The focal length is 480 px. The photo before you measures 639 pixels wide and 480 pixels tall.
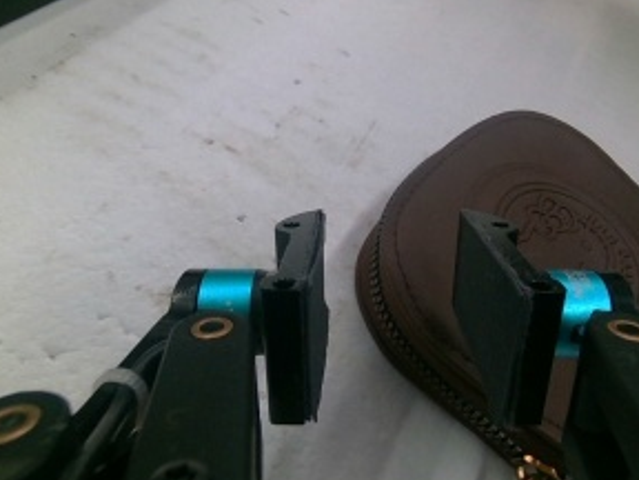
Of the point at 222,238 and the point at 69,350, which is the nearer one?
the point at 69,350

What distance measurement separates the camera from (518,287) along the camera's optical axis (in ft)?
0.242

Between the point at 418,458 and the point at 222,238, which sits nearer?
the point at 418,458

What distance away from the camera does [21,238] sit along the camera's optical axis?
4.96 inches

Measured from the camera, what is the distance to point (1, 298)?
0.382 feet

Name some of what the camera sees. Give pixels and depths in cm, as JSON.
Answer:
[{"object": "pouch", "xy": [544, 214], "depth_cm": 13.9}]

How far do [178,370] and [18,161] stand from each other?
0.354 feet

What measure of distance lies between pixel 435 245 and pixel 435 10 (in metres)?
0.172

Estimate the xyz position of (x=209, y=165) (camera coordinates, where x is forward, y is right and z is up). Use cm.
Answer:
(15.3, -3.4, 2.3)

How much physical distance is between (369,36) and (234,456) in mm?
204

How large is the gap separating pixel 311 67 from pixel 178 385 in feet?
0.526

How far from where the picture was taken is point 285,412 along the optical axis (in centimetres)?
8.3

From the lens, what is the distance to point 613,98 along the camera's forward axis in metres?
0.243

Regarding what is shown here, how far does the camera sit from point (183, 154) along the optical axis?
15.3cm

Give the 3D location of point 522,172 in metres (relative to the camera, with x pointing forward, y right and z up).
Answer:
(0.147, 0.063, 0.021)

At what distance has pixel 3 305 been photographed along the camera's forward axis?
116mm

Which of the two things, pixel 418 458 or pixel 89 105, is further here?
pixel 89 105

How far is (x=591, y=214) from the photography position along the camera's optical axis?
14.3 cm
